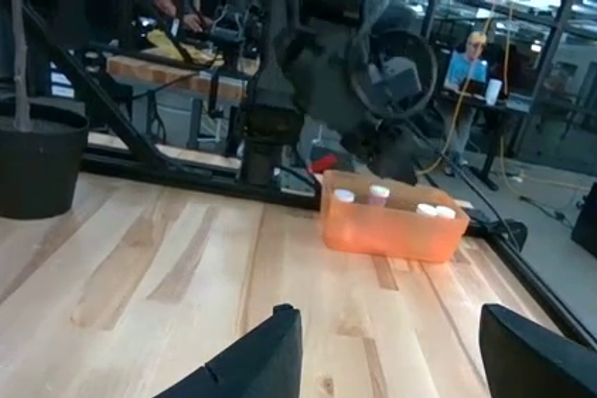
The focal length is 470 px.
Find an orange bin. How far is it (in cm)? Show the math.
Pixel: (386, 231)
Opposite edges: (322, 208), (465, 228)
Size in the image = sqrt((465 - 322)**2 + (228 - 208)**2) = 144 px
Real size ~ 18.2 cm
Depth = focal length * real size / size in the image = 470 * 18.2 / 144 = 59.4 cm
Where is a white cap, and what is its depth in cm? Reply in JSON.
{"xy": [443, 211], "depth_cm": 59.9}
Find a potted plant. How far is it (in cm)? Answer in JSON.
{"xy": [19, 139], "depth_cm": 42.6}
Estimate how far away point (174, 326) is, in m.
0.381
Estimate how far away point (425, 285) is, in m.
0.547
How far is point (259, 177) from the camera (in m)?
0.661
